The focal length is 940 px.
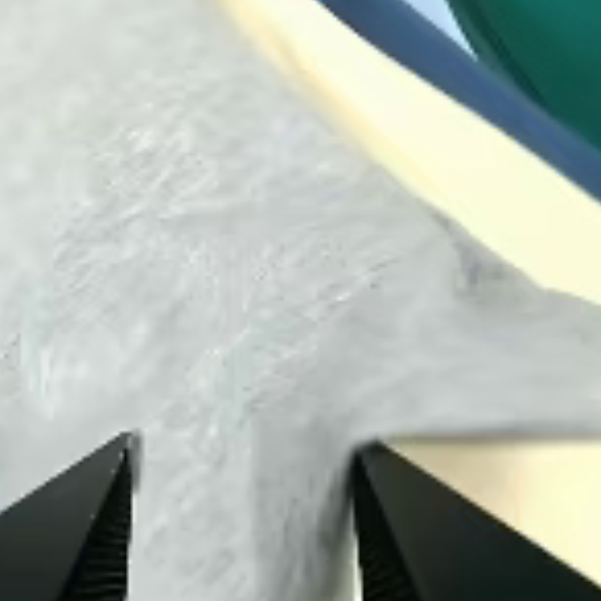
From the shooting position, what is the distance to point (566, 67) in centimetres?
44.9

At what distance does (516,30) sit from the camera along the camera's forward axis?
45.7 cm

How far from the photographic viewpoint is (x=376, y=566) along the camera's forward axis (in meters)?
0.151

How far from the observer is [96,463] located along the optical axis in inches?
5.75

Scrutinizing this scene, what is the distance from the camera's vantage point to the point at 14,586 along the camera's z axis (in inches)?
4.08

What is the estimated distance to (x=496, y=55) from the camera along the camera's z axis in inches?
17.96

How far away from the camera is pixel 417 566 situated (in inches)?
5.04

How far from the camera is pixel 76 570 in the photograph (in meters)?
0.115

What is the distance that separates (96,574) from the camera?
0.129 m
